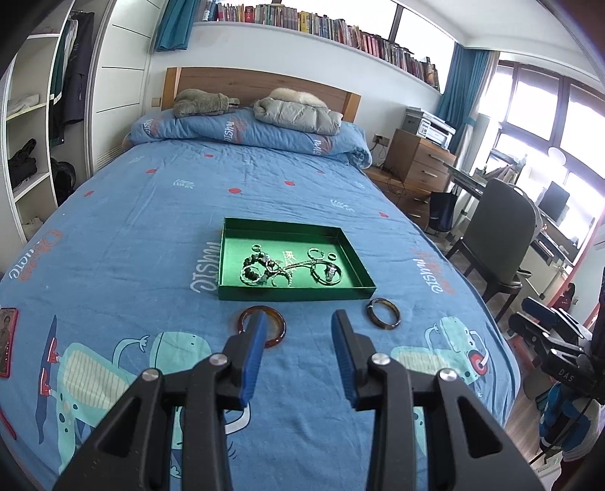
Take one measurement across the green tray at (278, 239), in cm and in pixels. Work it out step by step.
Physical size ≈ 30.8 cm
Opposite edges: (220, 258), (364, 267)
Apparent size = sqrt((364 - 220)^2 + (267 - 258)^2) = 144 px
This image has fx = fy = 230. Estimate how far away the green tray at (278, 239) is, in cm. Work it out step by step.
Distance = focal length * physical size / apparent size = 230 * 30.8 / 144 = 49.2 cm
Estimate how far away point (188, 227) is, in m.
0.505
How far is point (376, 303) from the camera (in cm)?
45.2
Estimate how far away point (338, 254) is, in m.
0.560
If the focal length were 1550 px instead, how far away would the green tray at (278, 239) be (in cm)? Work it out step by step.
Distance = focal length * physical size / apparent size = 1550 * 30.8 / 144 = 331.5 cm
